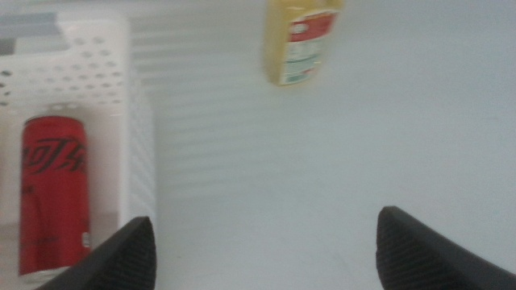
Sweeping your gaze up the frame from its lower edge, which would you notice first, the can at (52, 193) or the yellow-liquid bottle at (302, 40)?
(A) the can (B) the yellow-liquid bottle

A

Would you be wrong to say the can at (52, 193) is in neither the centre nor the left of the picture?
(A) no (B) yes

B

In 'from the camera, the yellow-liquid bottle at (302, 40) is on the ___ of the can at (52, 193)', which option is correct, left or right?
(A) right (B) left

A

